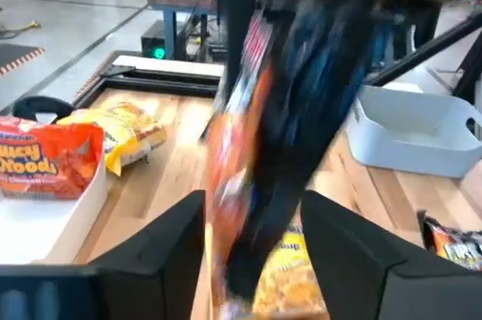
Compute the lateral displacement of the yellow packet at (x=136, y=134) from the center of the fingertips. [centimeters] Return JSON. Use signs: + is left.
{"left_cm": 13.8}
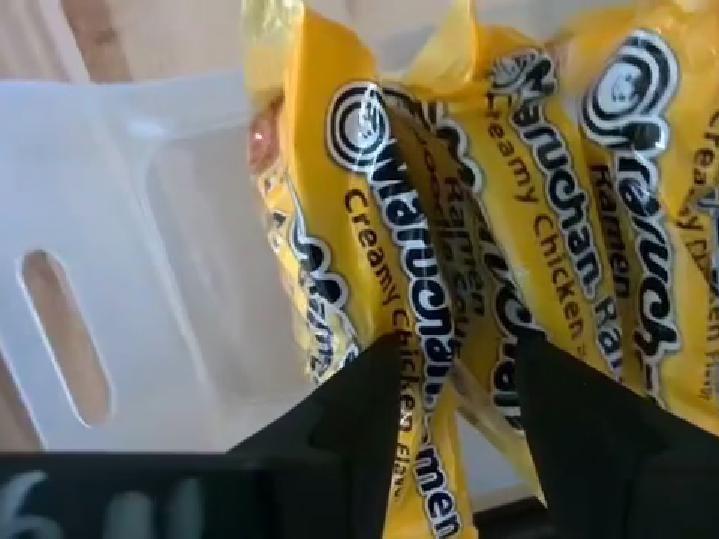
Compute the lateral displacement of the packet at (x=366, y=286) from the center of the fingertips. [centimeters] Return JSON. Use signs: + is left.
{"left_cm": 2.2}
